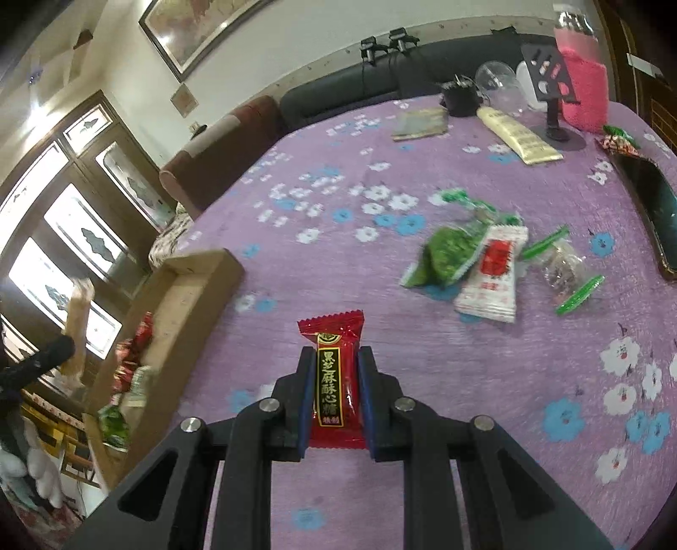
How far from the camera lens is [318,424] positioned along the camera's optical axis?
0.10 meters

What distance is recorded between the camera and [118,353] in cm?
25.8

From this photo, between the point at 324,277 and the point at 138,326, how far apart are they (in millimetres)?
325

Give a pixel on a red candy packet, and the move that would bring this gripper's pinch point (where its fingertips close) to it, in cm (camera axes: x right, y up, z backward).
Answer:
(333, 383), offset (-0.3, -0.4, 2.5)

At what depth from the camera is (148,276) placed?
254.8cm

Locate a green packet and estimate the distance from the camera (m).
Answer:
[449, 254], 0.136 m

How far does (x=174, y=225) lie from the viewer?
2.24 metres

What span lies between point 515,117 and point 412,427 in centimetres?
41.4

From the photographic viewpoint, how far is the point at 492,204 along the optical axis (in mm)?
180

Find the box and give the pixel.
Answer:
(191, 296)

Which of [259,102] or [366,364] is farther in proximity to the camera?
[259,102]

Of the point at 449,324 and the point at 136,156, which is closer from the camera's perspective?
the point at 449,324

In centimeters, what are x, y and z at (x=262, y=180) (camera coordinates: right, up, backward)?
(-14.4, 20.5, -46.1)

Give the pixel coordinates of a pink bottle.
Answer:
(582, 72)

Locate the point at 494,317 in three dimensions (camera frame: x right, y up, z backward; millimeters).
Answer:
(87, -17, -123)

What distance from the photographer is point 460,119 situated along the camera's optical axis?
0.994 ft

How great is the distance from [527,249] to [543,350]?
71mm

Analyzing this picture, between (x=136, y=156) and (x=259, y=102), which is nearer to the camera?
(x=259, y=102)

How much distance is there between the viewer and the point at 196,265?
1.006 feet

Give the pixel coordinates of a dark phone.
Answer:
[652, 203]

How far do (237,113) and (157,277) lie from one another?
1498 mm

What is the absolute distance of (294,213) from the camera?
0.31 m
